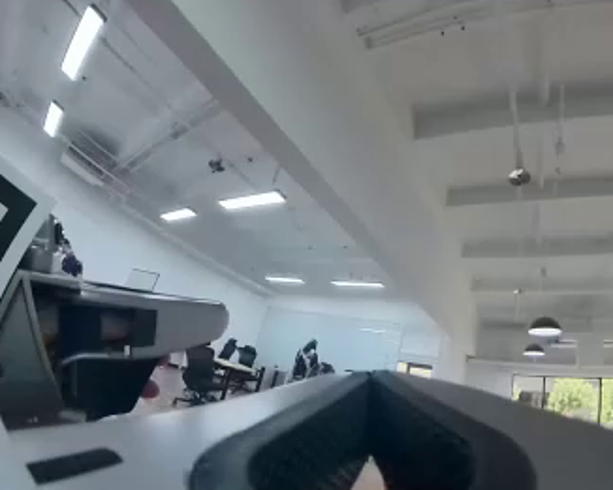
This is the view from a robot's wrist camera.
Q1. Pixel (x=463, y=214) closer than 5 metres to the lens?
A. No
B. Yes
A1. B. Yes

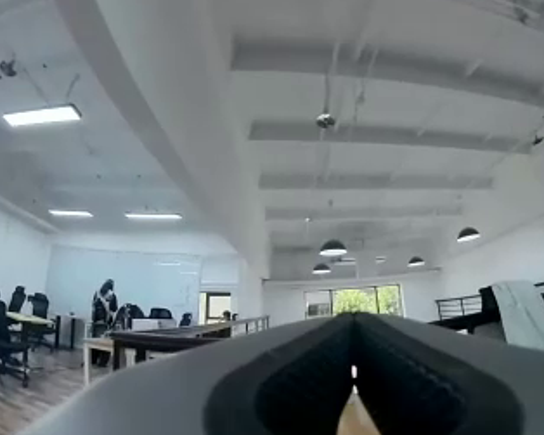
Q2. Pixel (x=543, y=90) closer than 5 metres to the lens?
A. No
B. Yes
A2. B. Yes

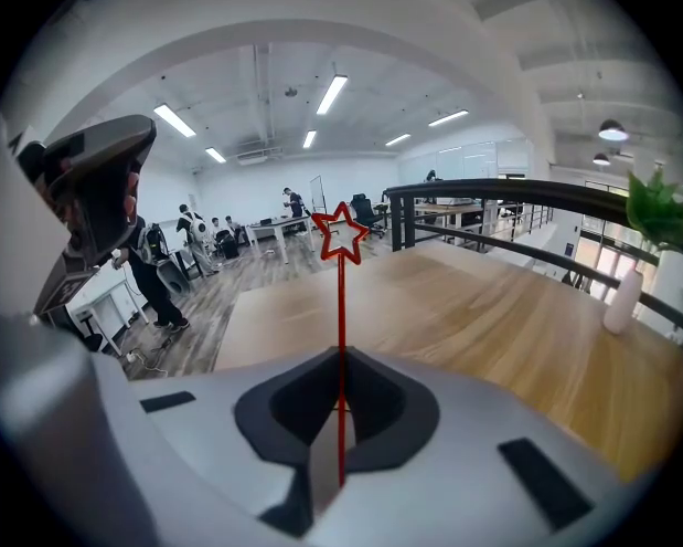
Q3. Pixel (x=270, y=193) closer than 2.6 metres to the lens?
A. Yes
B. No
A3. B. No

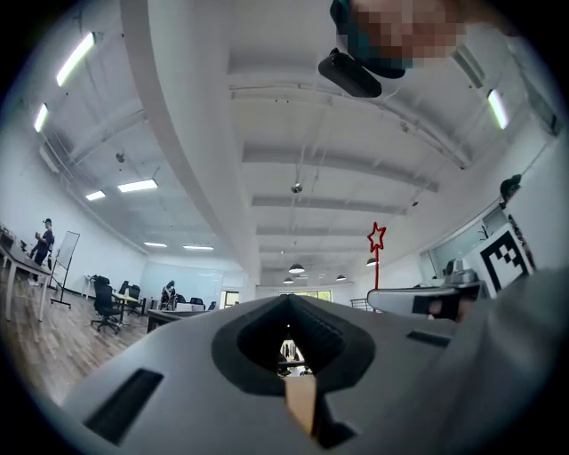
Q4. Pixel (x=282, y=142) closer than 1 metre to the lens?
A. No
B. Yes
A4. A. No

